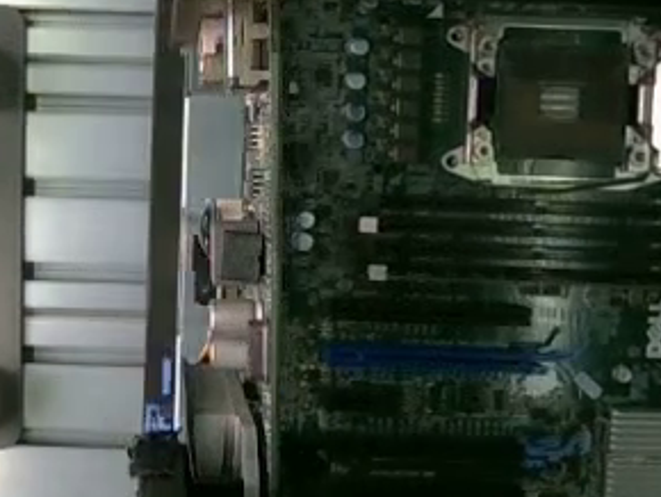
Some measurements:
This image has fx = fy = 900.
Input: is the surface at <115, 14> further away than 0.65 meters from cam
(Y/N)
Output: N.
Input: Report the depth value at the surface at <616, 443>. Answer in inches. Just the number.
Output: 17.0
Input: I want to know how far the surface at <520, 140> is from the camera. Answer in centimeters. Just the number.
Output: 41.7
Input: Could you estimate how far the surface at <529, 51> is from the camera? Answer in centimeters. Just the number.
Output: 41.5
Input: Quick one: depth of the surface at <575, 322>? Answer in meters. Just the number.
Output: 0.429
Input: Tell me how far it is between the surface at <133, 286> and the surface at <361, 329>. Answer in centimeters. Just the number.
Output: 10.7
